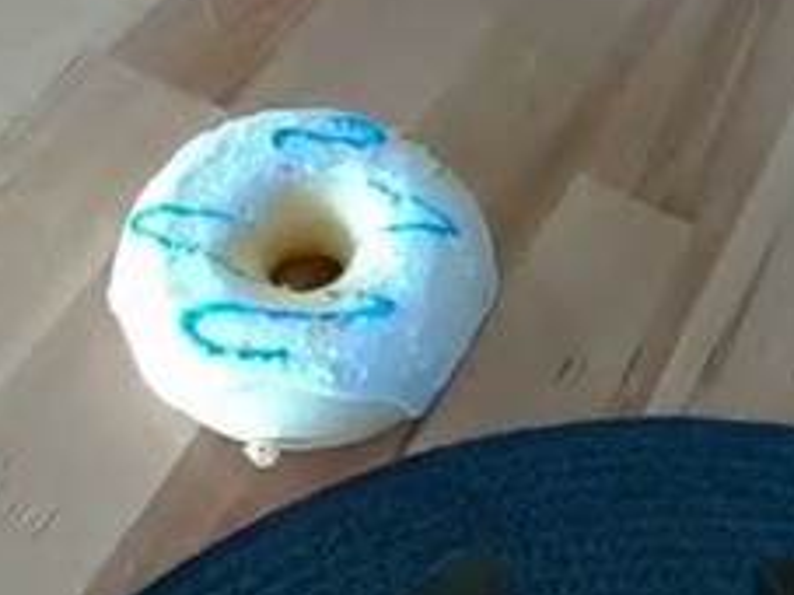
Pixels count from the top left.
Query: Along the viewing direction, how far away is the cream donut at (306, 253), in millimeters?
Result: The distance between the lens and the cream donut at (306, 253) is 263 mm.
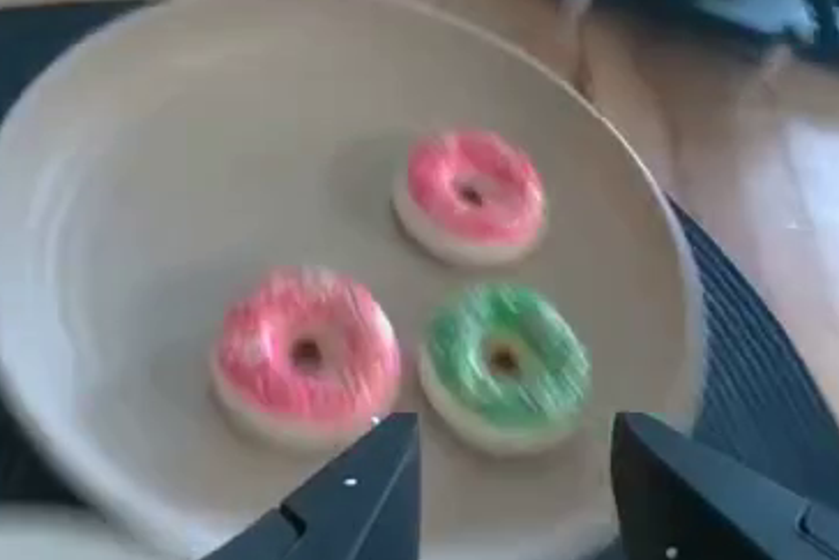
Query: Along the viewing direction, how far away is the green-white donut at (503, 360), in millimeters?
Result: The distance between the lens and the green-white donut at (503, 360) is 203 mm.
